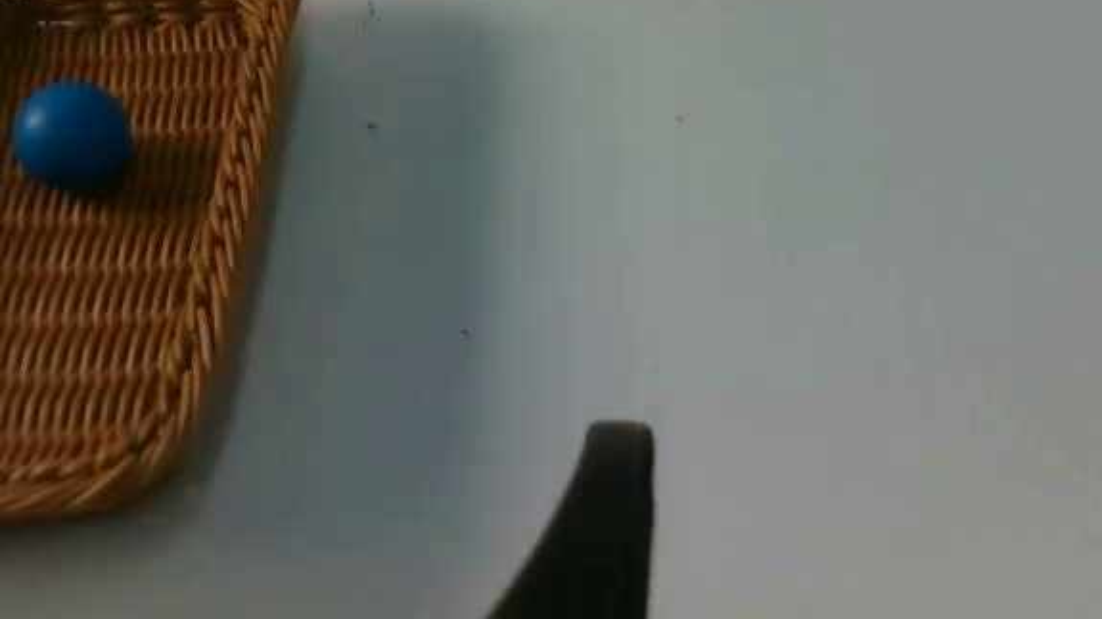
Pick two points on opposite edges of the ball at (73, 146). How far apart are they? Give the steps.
Real size ≈ 4.7 cm
Edge pixels: (73, 83), (73, 196)
Apparent size = 196 - 83 = 113 px
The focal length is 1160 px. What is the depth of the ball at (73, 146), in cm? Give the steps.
Depth = focal length × real size / apparent size = 1160 × 4.7 / 113 = 48.2 cm
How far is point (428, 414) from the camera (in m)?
0.431
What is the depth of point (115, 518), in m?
0.406
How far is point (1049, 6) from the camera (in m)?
0.573
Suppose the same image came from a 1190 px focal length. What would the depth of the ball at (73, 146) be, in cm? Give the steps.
Depth = focal length × real size / apparent size = 1190 × 4.7 / 113 = 49.5 cm
